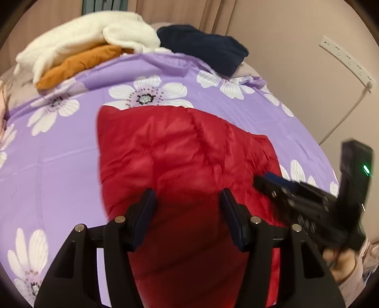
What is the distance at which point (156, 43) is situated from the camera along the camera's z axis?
1.071 ft

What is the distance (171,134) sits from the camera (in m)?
0.126

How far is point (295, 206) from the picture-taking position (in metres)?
0.111

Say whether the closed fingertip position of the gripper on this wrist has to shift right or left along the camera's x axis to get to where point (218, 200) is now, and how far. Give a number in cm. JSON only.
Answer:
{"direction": "right", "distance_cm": 2.2}

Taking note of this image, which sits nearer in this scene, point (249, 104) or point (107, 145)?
point (107, 145)

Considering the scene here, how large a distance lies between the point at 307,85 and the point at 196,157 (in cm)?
101.8

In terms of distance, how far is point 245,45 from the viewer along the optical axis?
2.899 ft

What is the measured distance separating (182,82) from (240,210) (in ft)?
1.230

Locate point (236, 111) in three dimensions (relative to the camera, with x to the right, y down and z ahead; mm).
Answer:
(111, -111, 338)

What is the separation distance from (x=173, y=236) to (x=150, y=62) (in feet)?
1.248

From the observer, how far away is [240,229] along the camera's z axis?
0.067m

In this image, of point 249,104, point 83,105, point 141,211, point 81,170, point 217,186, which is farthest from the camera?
point 249,104

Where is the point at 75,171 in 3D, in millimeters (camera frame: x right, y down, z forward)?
(-184, 25, 180)

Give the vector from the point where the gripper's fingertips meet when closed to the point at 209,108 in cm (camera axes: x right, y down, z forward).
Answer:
(4.4, -14.6, 19.5)

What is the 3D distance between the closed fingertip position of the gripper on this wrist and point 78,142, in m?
0.230

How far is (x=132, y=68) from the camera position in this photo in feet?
0.981

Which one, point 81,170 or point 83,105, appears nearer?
point 81,170

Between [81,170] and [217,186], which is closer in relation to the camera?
[217,186]

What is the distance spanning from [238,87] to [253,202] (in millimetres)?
410

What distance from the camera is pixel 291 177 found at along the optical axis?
0.251 m

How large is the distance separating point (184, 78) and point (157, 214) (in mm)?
382

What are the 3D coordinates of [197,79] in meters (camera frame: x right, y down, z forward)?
(0.020, -0.226, 0.387)

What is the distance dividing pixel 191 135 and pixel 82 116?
27.3 cm

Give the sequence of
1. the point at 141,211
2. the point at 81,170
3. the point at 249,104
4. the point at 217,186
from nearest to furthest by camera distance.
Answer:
the point at 141,211, the point at 217,186, the point at 81,170, the point at 249,104

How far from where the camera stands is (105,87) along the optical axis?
0.299m

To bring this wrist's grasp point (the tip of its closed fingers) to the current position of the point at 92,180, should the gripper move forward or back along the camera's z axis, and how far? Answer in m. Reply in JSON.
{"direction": "forward", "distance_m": 0.050}

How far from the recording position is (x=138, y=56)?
0.293 meters
